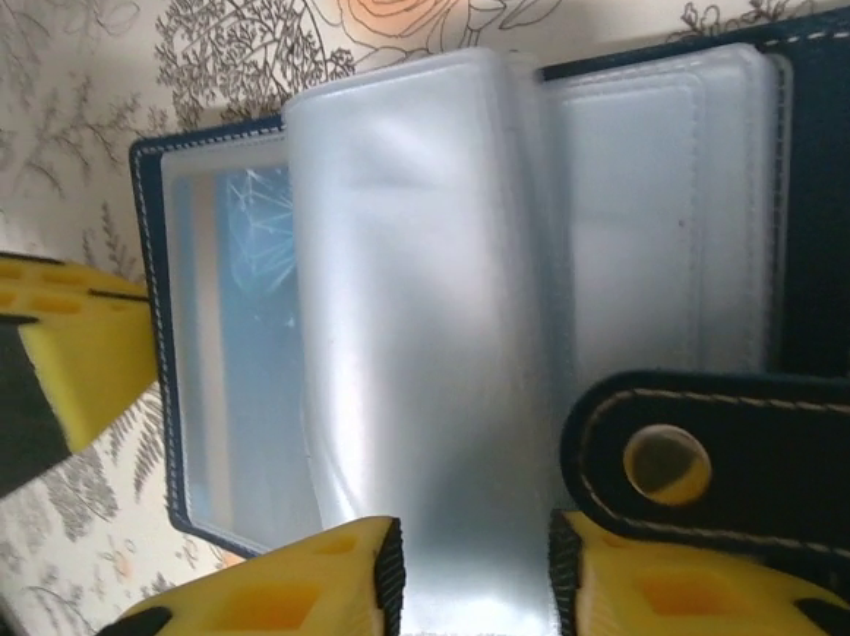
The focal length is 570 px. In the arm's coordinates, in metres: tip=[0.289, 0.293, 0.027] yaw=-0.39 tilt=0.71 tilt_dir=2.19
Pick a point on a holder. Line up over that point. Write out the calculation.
Holder: pixel (849, 192)
Going straight down, the gripper lands at: (479, 540)
Gap right in the image ≈ 0.049 m
Gap up in the image ≈ 0.052 m
Image right, in the arm's axes = (cos(yaw), sin(yaw)) = (cos(-0.39), sin(-0.39)) = (0.925, -0.380)
Image up, in the arm's axes = (-sin(yaw), cos(yaw)) = (0.380, 0.925)
Move = gap right * image right + gap up * image up = 0.049 * (0.925, -0.380) + 0.052 * (0.380, 0.925) = (0.065, 0.029) m
New position = tip + move = (0.289, 0.293) + (0.065, 0.029) = (0.354, 0.322) m
Length of the move = sqrt(0.065^2 + 0.029^2) = 0.071 m
Lined up before moving (within 0.02 m)? 0.071 >= 0.02, so no
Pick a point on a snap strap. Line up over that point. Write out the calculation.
Snap strap: pixel (761, 462)
Going straight down, the gripper lands at: (479, 540)
Gap right in the image ≈ 0.042 m
Gap up in the image ≈ 0.023 m
Image right, in the arm's axes = (cos(yaw), sin(yaw)) = (cos(-0.39), sin(-0.39)) = (0.925, -0.380)
Image up, in the arm's axes = (-sin(yaw), cos(yaw)) = (0.380, 0.925)
Move = gap right * image right + gap up * image up = 0.042 * (0.925, -0.380) + 0.023 * (0.380, 0.925) = (0.048, 0.005) m
New position = tip + move = (0.289, 0.293) + (0.048, 0.005) = (0.337, 0.298) m
Length of the move = sqrt(0.048^2 + 0.005^2) = 0.048 m
Lined up before moving (within 0.02 m)? 0.048 >= 0.02, so no
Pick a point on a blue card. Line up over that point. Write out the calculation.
Blue card: pixel (249, 339)
Going straight down, the gripper lands at: (479, 540)
Gap right in the image ≈ -0.063 m
Gap up in the image ≈ 0.030 m
Image right, in the arm's axes = (cos(yaw), sin(yaw)) = (cos(-0.39), sin(-0.39)) = (0.925, -0.380)
Image up, in the arm's axes = (-sin(yaw), cos(yaw)) = (0.380, 0.925)
Move = gap right * image right + gap up * image up = -0.063 * (0.925, -0.380) + 0.030 * (0.380, 0.925) = (-0.047, 0.052) m
New position = tip + move = (0.289, 0.293) + (-0.047, 0.052) = (0.242, 0.345) m
Length of the move = sqrt((-0.047)^2 + 0.052^2) = 0.070 m
Lined up before moving (within 0.02 m)? 0.070 >= 0.02, so no
